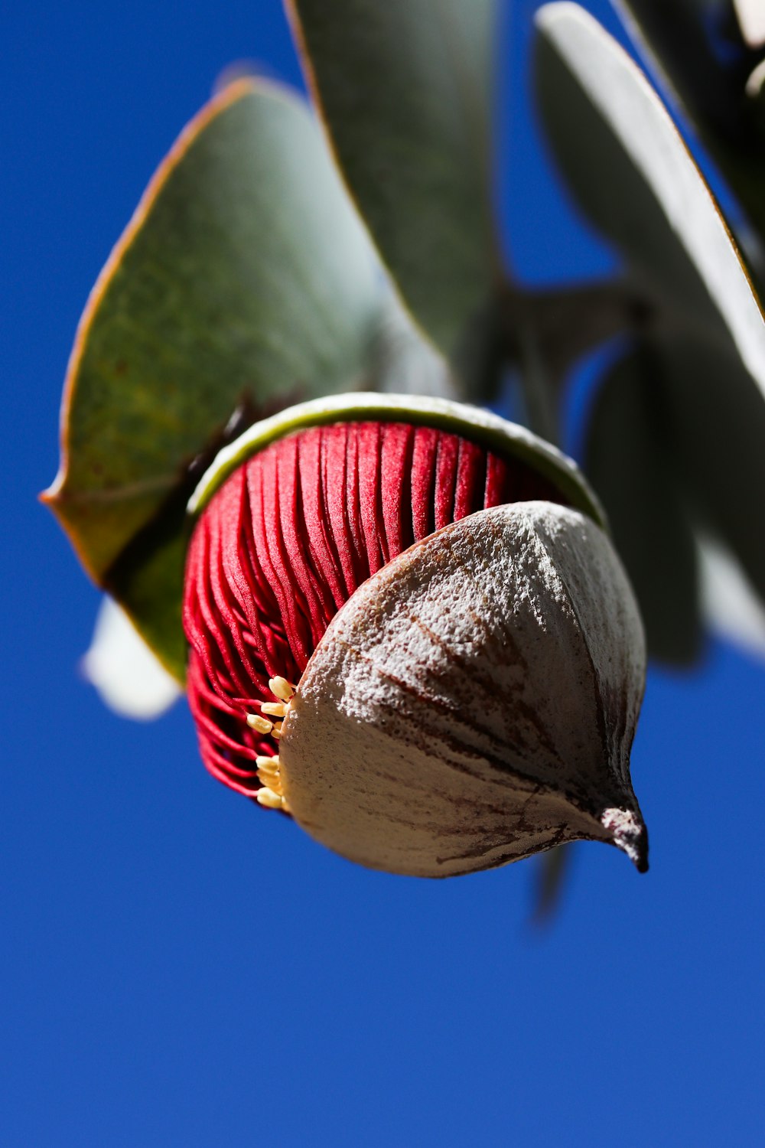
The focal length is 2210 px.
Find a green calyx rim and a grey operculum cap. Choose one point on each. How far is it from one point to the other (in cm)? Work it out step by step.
Green calyx rim: pixel (415, 415), depth ≈ 18.3 cm
Grey operculum cap: pixel (476, 702), depth ≈ 16.8 cm
Difference in the image plane ≈ 2.3 cm
Depth difference = 18.3 - 16.8 = 1.5 cm
Straight-line distance = √(difference in the image plane² + depth difference²) = √(2.3² + 1.5²) = 2.7 cm
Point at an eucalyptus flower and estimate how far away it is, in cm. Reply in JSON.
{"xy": [414, 638], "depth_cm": 16.8}
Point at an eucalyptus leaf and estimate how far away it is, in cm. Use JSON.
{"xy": [210, 333], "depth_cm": 20.7}
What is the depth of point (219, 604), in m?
0.181
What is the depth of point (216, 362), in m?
0.206
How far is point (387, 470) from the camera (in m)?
0.180
